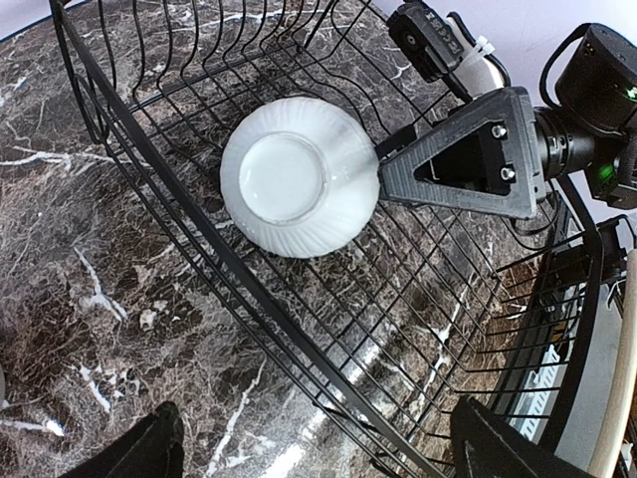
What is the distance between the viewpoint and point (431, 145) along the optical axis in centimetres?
14.6

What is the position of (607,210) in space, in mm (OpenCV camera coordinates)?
(609, -60, 511)

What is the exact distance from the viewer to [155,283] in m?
0.25

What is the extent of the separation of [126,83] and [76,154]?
95 millimetres

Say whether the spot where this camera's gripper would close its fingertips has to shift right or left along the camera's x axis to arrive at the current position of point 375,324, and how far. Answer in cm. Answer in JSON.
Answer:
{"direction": "right", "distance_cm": 5.5}

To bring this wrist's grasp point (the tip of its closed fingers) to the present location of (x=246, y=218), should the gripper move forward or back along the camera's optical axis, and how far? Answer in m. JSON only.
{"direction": "forward", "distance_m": 0.115}

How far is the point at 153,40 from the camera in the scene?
0.32m

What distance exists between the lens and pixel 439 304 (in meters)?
0.35

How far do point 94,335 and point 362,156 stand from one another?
0.23 m

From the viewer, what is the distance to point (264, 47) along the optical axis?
0.38m

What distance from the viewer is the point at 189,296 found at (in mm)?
255

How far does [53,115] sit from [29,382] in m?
0.24

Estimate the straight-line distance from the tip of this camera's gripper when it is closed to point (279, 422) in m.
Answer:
0.18

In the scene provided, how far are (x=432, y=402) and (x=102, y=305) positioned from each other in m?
0.30

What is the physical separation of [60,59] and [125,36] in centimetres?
8.1

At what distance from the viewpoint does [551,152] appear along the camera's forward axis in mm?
184

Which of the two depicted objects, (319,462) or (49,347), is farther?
(319,462)

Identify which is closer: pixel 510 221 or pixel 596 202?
pixel 510 221

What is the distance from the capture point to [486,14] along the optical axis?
46.9 cm

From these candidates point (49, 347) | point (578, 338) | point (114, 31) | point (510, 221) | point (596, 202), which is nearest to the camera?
point (49, 347)

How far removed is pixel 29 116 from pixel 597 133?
470mm

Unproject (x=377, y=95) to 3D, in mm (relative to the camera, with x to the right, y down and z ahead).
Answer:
(92, -196, 428)

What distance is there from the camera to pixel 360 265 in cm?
32.7

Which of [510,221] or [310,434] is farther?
[510,221]

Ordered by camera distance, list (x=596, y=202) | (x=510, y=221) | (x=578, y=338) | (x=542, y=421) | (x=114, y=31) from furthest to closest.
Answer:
(x=596, y=202) → (x=510, y=221) → (x=542, y=421) → (x=114, y=31) → (x=578, y=338)

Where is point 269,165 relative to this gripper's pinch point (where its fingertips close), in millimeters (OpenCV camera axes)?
(-26, -98, 105)

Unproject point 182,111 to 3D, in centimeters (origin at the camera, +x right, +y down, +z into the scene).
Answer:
(-12.5, -12.7, 30.4)
